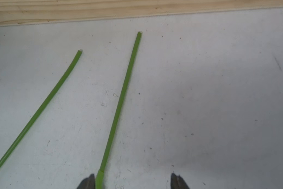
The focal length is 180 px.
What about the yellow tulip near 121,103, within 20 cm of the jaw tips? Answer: Yes.
